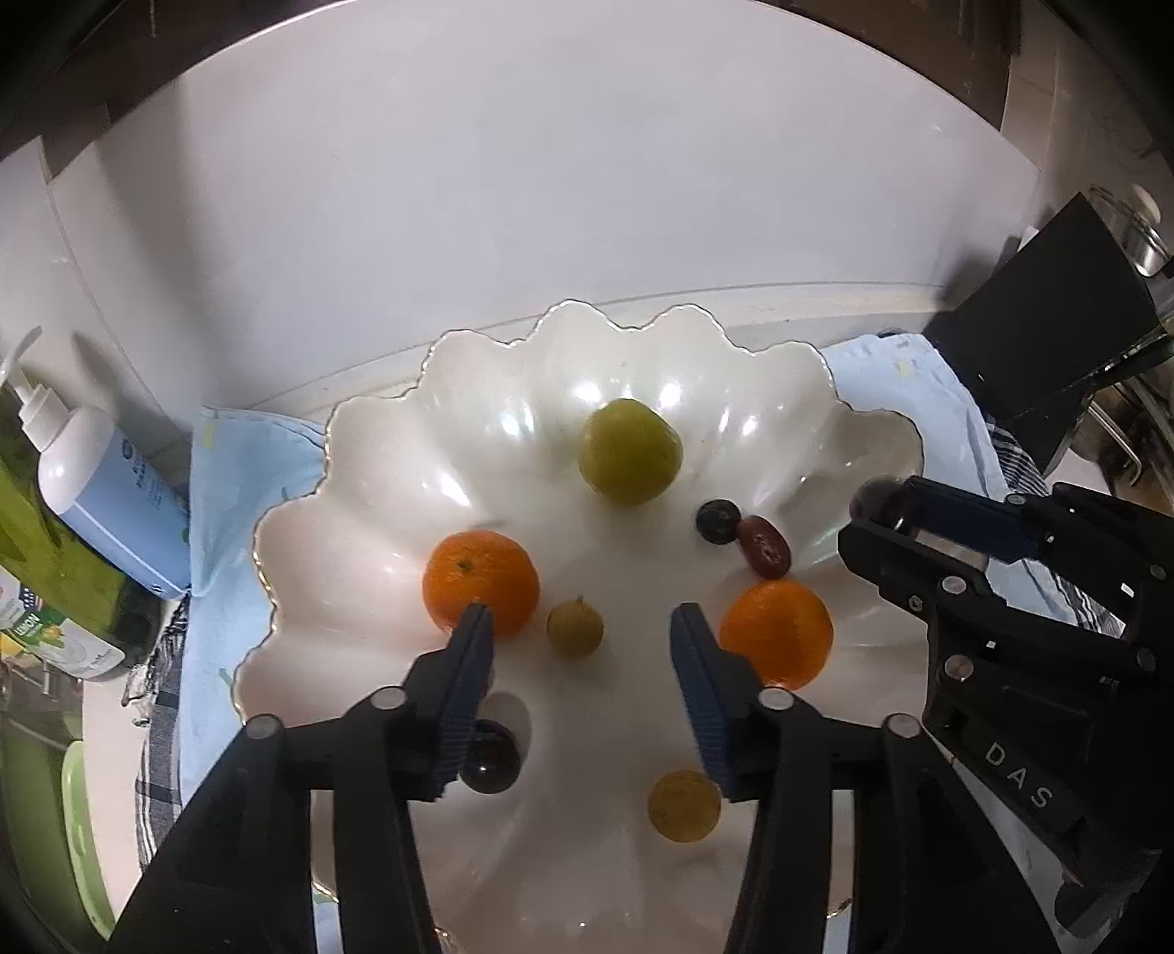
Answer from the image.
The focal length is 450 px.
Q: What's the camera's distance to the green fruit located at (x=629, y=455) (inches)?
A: 7.5
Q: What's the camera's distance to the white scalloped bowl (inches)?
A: 4.7
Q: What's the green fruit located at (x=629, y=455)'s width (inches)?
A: 1.8
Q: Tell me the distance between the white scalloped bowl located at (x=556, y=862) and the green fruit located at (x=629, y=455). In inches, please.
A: 6.4
